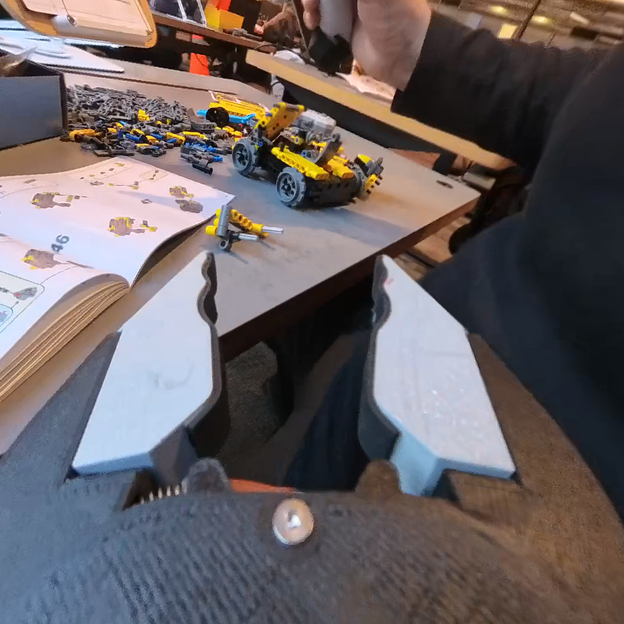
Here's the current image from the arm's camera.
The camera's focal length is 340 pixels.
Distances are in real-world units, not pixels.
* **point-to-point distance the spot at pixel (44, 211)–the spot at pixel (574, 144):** 31cm
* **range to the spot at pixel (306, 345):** 54cm
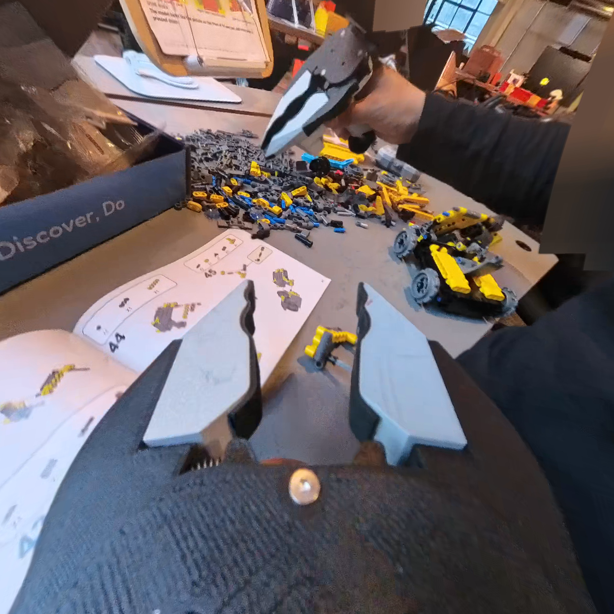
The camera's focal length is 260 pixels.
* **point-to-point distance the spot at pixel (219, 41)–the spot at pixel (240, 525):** 63cm
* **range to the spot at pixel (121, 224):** 23cm
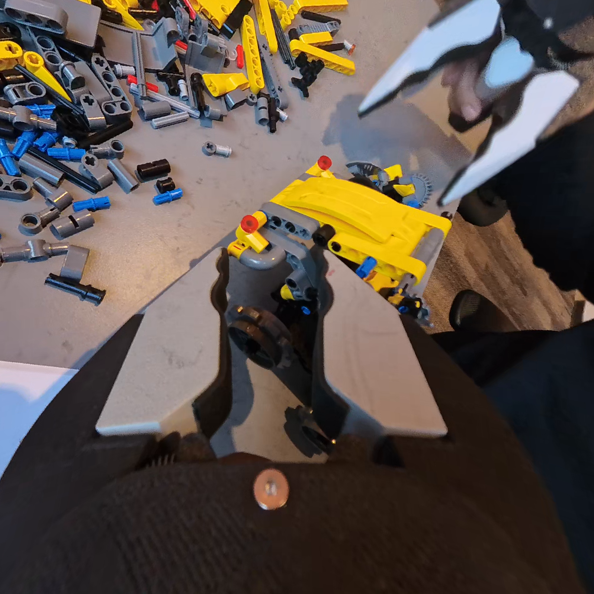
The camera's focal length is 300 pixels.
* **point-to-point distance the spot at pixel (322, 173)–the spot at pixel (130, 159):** 11cm
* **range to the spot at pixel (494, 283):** 185cm
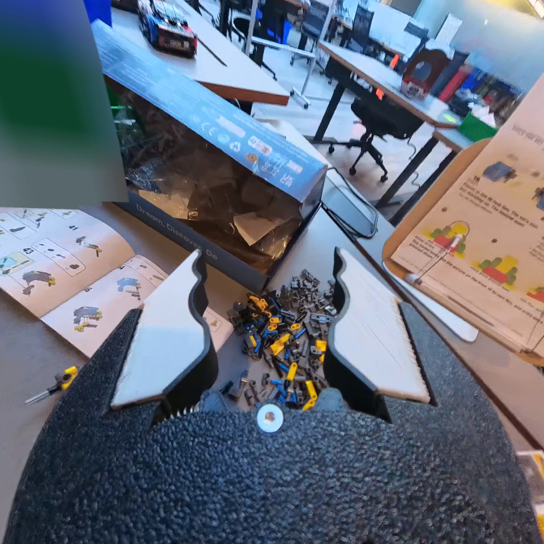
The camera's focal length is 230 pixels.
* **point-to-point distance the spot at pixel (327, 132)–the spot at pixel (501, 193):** 286cm
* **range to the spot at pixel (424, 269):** 38cm
